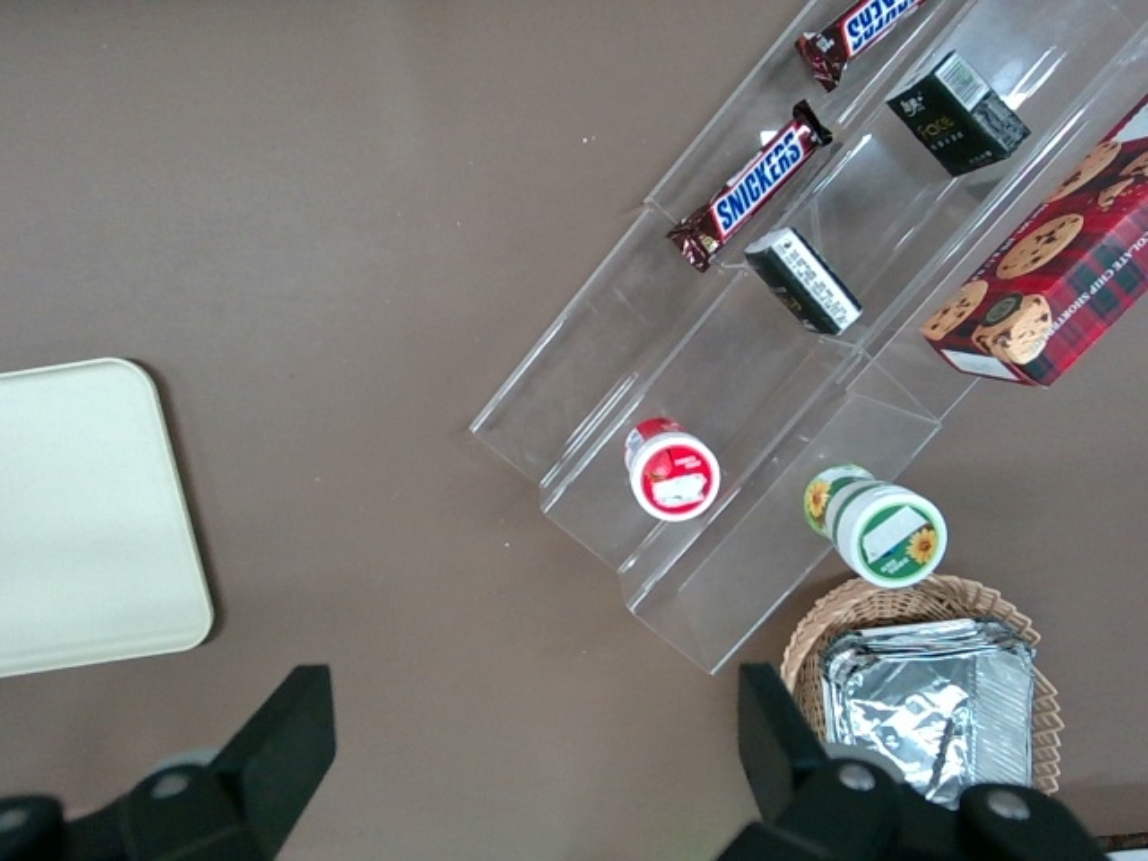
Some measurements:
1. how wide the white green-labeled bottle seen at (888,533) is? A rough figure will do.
2 inches
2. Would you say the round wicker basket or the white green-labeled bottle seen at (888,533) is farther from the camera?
The round wicker basket
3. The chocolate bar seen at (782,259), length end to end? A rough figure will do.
3 inches
